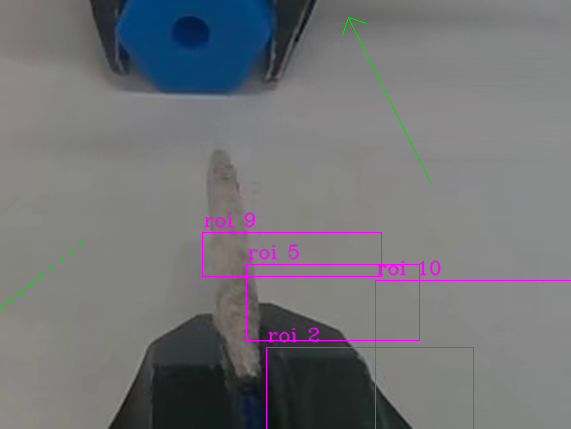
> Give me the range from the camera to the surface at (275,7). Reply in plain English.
The surface at (275,7) lies at roughly 6.6 inches from the camera.
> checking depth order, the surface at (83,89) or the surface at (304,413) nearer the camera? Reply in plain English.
Looking at the surface at (83,89) and the surface at (304,413), what sits nearer the lens is the surface at (304,413).
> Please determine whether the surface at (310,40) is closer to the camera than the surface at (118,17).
Nope.
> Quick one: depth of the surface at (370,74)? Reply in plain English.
Relative to the camera, the surface at (370,74) sits at a depth of 7.2 inches.
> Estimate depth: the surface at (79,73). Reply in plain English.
Relative to the camera, the surface at (79,73) sits at a depth of 7.2 inches.
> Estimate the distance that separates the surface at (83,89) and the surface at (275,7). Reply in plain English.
Measured in 3D, the distance from the surface at (83,89) to the surface at (275,7) is 1.8 inches.
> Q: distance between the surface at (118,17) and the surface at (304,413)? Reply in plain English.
Straight-line distance, the surface at (118,17) to the surface at (304,413): 4.5 inches.
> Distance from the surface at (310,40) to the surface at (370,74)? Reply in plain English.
Going straight from the surface at (370,74) to the surface at (310,40) covers 0.7 inches.
